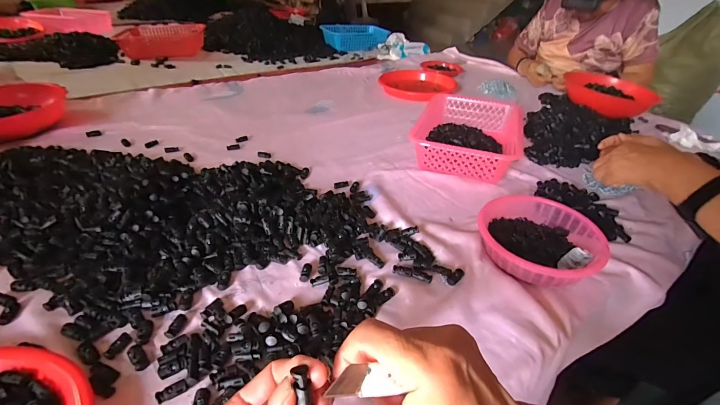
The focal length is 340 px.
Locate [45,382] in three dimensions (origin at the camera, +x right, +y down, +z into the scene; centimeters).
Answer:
(-29.9, 17.2, 33.5)

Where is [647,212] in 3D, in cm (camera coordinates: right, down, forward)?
(50.4, 1.8, 58.6)

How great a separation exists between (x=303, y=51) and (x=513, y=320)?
1249 millimetres

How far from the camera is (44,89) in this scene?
2.645 ft

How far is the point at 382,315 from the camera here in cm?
41.8

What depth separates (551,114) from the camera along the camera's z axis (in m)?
0.835

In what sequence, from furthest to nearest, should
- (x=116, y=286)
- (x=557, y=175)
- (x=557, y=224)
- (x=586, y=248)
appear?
1. (x=557, y=175)
2. (x=557, y=224)
3. (x=586, y=248)
4. (x=116, y=286)

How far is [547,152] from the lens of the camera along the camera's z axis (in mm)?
729

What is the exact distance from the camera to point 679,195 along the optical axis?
475 mm

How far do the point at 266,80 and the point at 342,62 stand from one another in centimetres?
34.7

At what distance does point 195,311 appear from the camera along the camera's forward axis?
41.7 cm

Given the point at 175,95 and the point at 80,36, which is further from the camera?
the point at 80,36

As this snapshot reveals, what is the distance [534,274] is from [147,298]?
482 mm

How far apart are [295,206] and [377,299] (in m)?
0.206

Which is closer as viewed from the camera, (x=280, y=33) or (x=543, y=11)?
(x=543, y=11)

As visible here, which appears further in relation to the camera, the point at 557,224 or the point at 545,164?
the point at 545,164

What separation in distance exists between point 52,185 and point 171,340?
0.426m

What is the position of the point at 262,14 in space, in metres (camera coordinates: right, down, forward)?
(-0.403, -0.781, 1.441)

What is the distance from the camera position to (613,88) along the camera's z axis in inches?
36.00

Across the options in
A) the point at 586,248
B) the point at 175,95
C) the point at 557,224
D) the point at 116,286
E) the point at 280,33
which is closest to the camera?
the point at 116,286

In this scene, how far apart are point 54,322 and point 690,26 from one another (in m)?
2.179

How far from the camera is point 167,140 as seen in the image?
0.760 meters

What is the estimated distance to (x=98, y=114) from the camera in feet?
2.752
